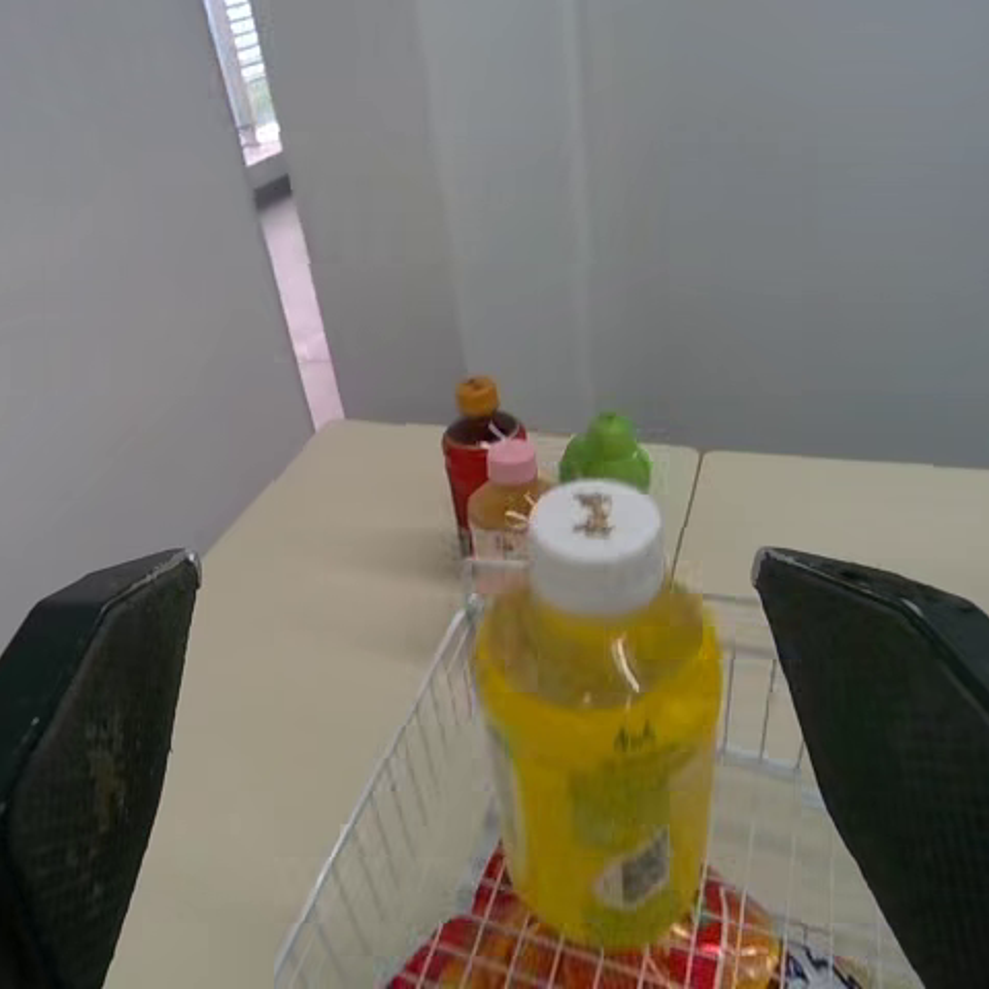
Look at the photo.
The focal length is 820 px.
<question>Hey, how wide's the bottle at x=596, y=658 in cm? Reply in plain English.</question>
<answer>I'd put it at 5.4 cm.</answer>
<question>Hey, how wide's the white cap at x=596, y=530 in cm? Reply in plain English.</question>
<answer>I'd put it at 2.8 cm.</answer>
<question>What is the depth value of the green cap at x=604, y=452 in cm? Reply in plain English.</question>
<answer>Roughly 61.0 cm.</answer>
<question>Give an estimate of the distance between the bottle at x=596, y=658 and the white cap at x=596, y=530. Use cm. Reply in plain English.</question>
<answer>Straight line: 2.8 cm.</answer>
